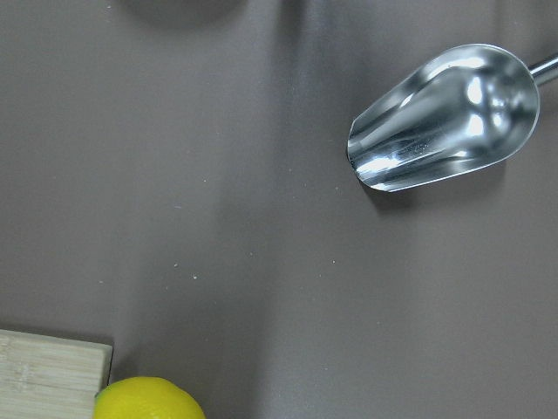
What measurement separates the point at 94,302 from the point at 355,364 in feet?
0.748

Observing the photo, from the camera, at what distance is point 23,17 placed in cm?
37.9

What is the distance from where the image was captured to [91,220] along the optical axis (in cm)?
35.5

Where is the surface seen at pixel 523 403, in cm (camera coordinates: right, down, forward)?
(20.1, 16.2, 33.1)

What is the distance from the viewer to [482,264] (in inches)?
13.61

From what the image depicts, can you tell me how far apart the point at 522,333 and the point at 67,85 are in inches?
17.95

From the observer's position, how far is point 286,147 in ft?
1.181

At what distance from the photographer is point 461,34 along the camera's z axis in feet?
1.218

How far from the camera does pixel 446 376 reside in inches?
13.19

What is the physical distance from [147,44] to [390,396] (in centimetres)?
37.6

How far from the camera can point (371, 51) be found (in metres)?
0.370

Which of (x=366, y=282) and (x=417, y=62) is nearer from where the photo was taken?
(x=366, y=282)

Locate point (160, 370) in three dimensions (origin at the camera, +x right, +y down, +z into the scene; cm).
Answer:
(-10.0, 13.6, 33.9)

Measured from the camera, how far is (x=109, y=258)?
351 mm

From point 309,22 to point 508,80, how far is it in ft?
0.589

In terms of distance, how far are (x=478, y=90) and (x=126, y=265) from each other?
13.06 inches

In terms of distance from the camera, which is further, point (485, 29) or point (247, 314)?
point (485, 29)

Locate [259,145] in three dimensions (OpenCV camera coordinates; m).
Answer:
(-0.019, -0.056, 0.361)

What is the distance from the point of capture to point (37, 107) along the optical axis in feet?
1.206

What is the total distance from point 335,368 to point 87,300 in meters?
0.219
